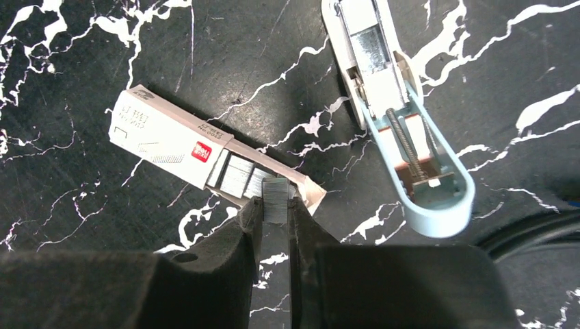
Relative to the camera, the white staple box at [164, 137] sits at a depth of 14.2 cm.
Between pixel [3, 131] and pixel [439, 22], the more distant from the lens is pixel [3, 131].
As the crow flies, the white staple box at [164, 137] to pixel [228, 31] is 6.0 cm.
